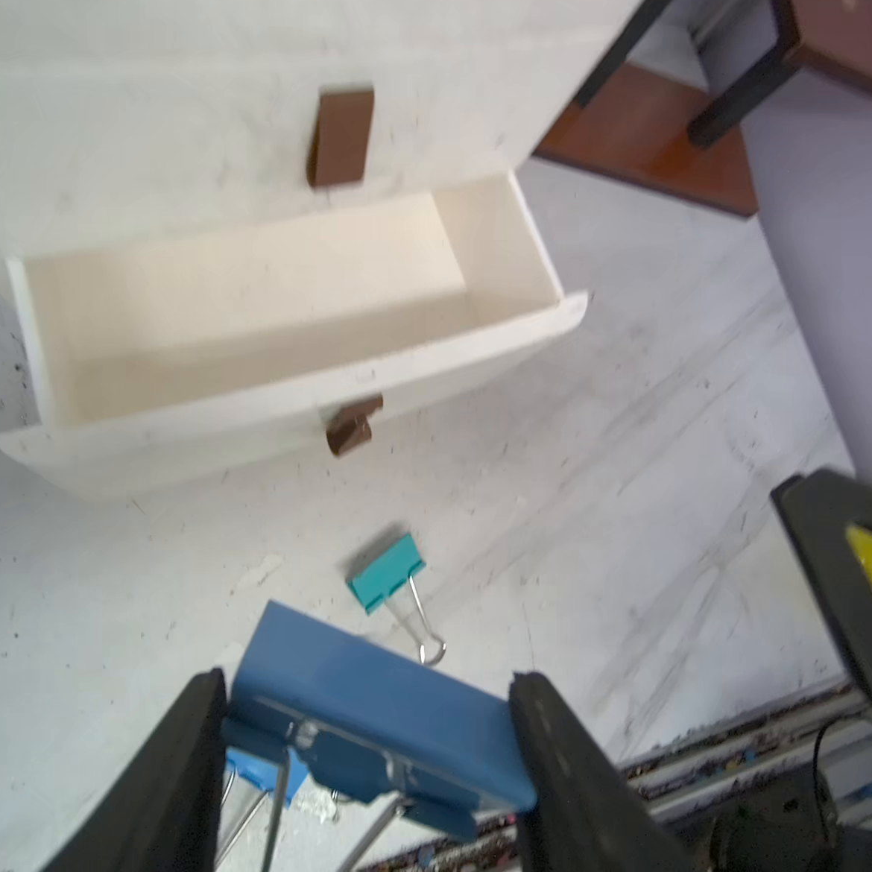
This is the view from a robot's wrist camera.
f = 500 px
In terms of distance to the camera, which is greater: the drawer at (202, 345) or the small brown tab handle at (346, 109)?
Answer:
drawer
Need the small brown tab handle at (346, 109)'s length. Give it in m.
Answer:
0.033
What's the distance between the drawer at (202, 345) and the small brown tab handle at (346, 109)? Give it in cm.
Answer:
15.9
